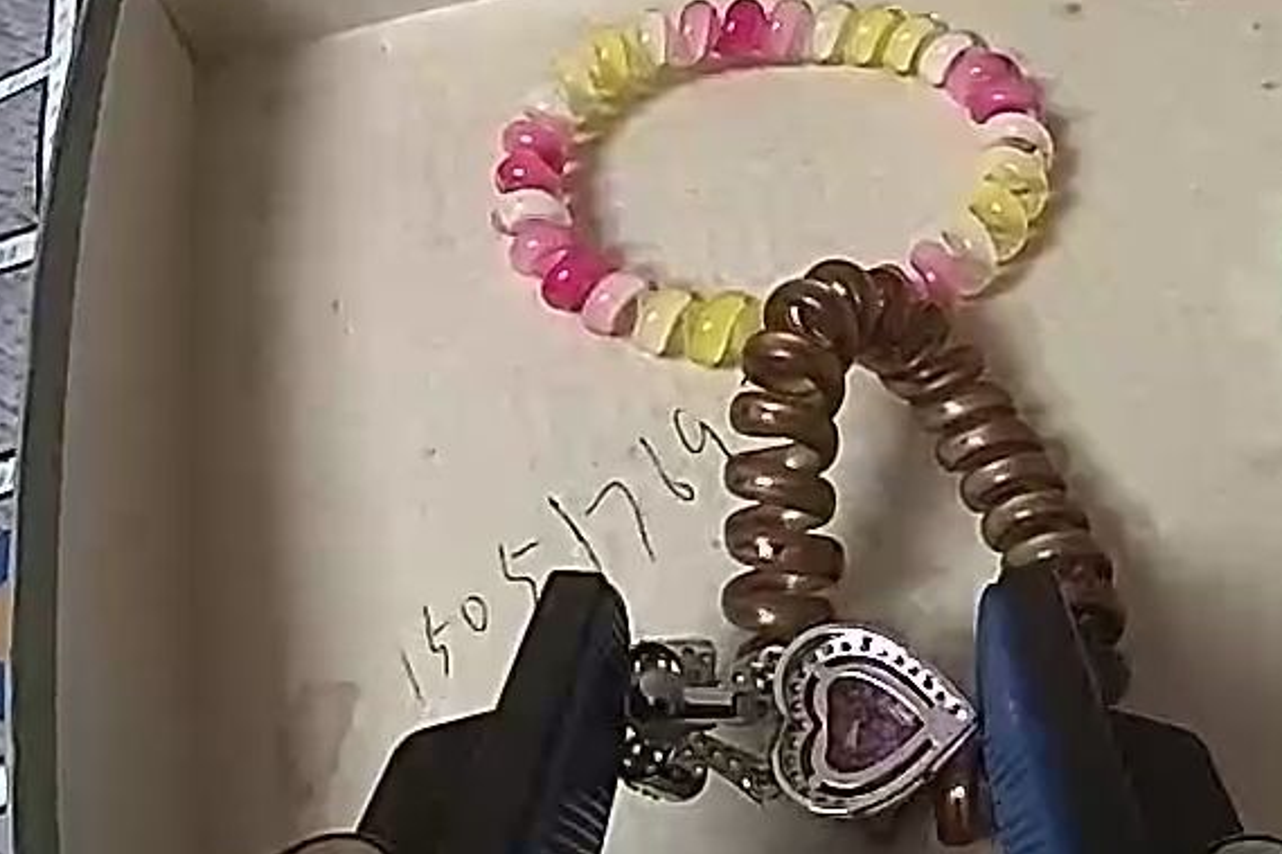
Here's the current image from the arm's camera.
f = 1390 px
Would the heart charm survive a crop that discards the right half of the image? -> no
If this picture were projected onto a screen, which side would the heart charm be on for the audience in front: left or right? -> right
